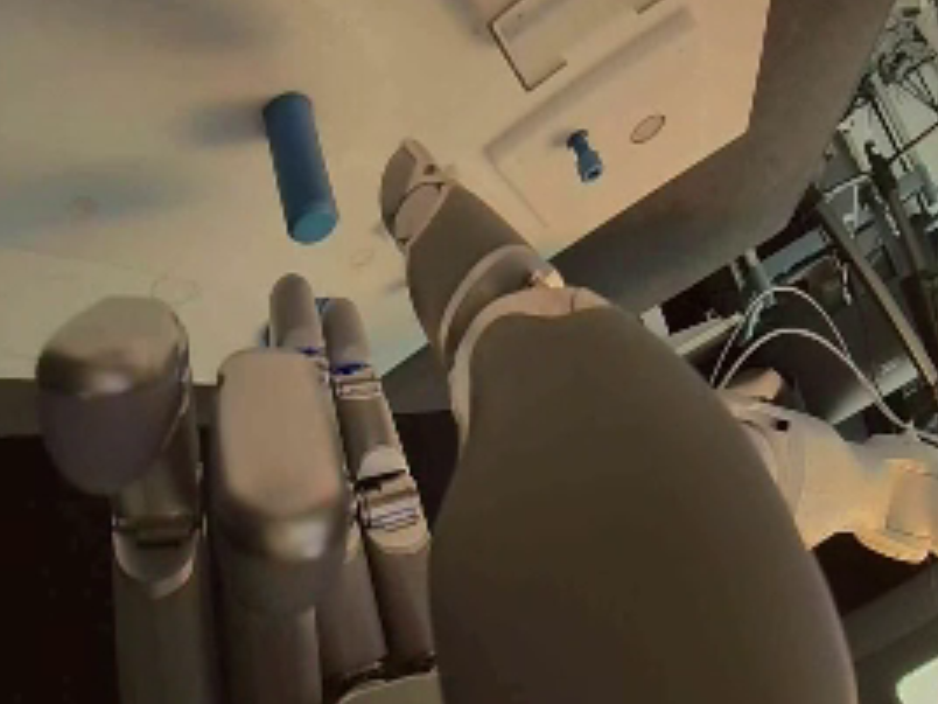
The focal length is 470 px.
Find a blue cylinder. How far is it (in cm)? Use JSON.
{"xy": [299, 166], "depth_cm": 12.8}
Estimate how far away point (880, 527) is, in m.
0.394
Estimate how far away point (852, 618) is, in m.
2.235
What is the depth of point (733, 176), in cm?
37.8
